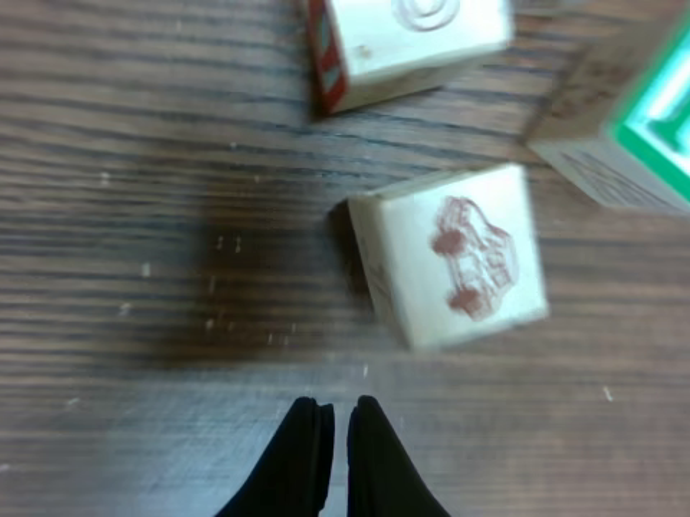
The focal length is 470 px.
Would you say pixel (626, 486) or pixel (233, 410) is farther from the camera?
Pixel (626, 486), I'd say.

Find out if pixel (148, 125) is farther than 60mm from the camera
yes

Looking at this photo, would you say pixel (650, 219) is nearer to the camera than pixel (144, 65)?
no

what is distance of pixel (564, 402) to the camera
About 133mm from the camera.

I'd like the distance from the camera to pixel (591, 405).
Around 134mm.

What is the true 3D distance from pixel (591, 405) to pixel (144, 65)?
Straight line: 146mm.

